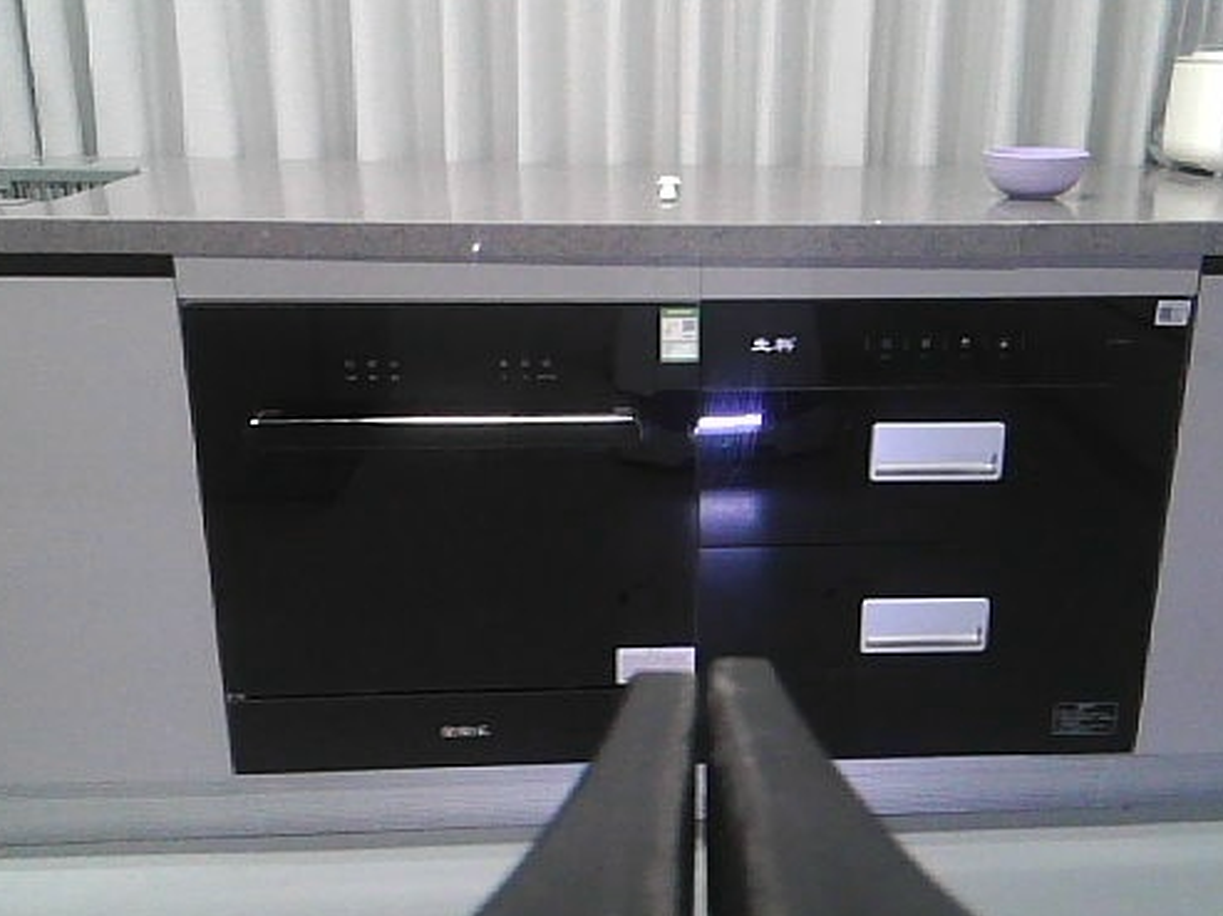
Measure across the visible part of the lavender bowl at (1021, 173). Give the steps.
Real span ~ 11.4 cm
Endpoints: (988, 173), (1082, 173)
Span in pixels = 1082 - 988 = 94 px
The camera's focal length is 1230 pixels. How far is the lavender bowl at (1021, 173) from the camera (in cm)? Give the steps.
Distance = focal length * real span / span in pixels = 1230 * 11.4 / 94 = 149.2 cm
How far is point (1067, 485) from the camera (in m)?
1.508
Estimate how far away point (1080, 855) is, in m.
1.601
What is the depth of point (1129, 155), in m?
2.014
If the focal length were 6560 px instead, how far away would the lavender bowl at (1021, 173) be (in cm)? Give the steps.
Distance = focal length * real span / span in pixels = 6560 * 11.4 / 94 = 795.6 cm
